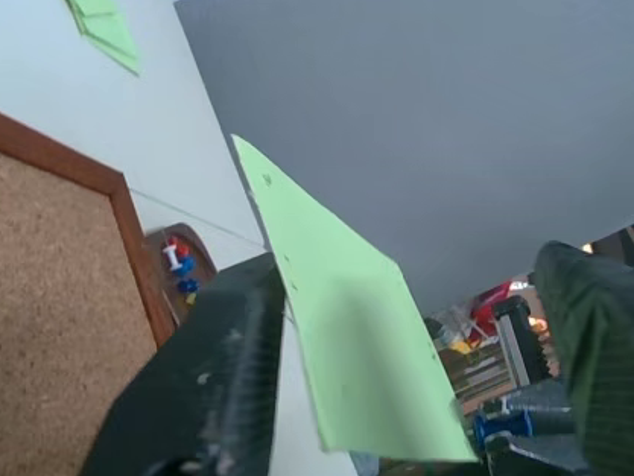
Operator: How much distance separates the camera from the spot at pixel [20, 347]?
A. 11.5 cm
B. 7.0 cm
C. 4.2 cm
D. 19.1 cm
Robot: D
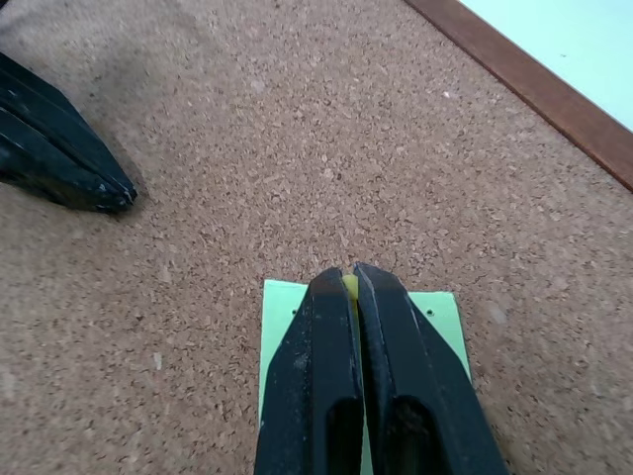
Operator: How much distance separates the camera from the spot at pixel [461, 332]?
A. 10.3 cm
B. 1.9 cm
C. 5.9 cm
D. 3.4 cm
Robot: A
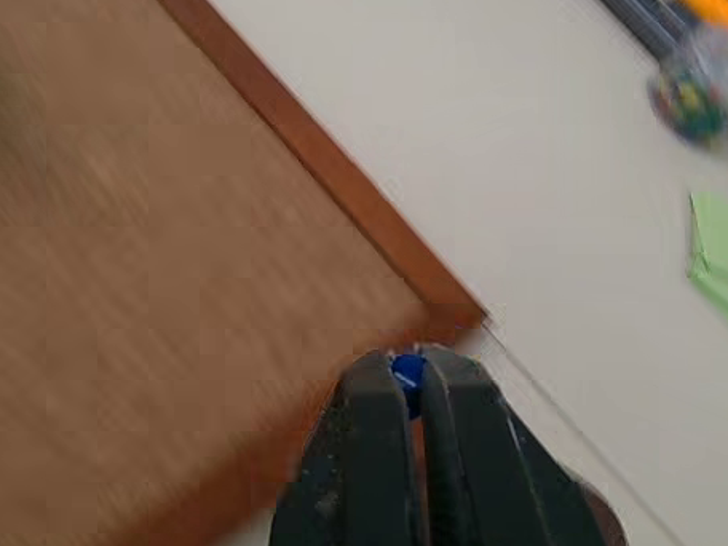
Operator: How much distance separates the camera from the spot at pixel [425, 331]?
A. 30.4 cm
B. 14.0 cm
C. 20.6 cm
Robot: C
